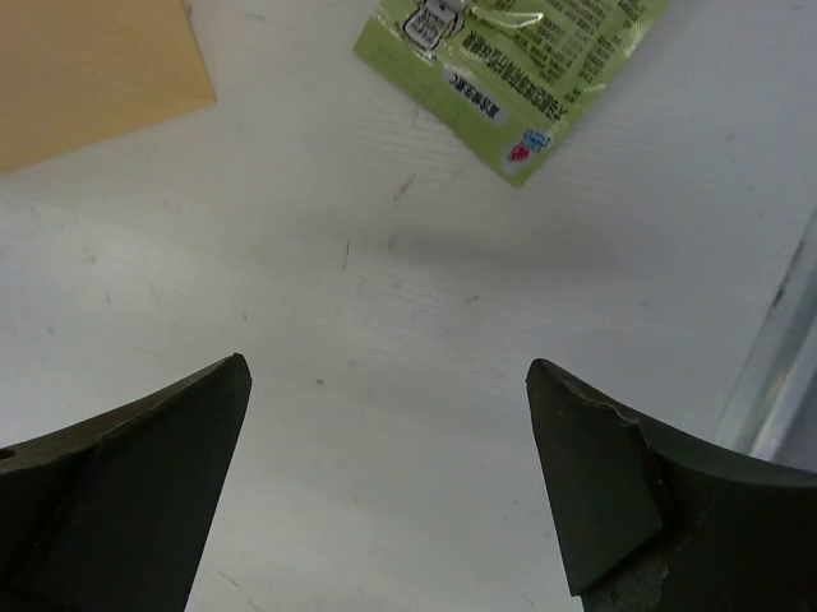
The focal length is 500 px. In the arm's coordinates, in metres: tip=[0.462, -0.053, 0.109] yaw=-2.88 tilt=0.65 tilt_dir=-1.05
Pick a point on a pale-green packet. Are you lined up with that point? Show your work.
Pale-green packet: pixel (508, 70)
Spot straight below the gripper: (433, 299)
Gap right in the image: about 0.029 m
Gap up in the image: about 0.096 m
Image right, in the arm's axes = (cos(yaw), sin(yaw)) = (cos(-2.88), sin(-2.88)) = (-0.966, -0.259)
Image up, in the arm's axes = (-sin(yaw), cos(yaw)) = (0.259, -0.966)
Move = gap right * image right + gap up * image up = 0.029 * (-0.966, -0.259) + 0.096 * (0.259, -0.966) = (-0.003, -0.100) m
Target = tip + move = (0.462, -0.053) + (-0.003, -0.100) = (0.459, -0.153) m
Length of the move = sqrt((-0.003)^2 + (-0.100)^2) = 0.100 m
Lined up (within 0.02 m)? 0.100 >= 0.02, so no
